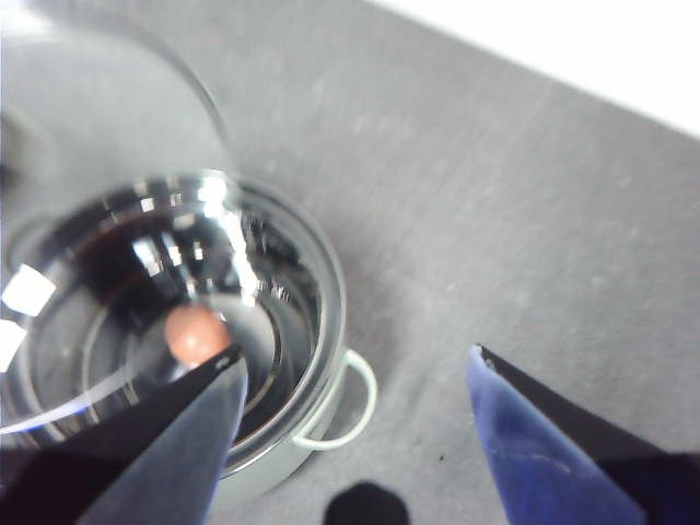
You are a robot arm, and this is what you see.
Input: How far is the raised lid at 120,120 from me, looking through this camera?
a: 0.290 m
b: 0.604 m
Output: b
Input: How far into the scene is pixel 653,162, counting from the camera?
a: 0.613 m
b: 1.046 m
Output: a
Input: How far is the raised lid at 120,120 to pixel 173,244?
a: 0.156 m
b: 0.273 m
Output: b
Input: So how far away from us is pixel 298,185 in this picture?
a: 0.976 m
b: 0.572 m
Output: b
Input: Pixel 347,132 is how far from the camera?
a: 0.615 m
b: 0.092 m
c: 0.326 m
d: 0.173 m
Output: a
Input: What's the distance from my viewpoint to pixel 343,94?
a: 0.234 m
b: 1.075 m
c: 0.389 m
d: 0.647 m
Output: d
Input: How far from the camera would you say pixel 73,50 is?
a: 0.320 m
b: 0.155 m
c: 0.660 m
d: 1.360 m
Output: c
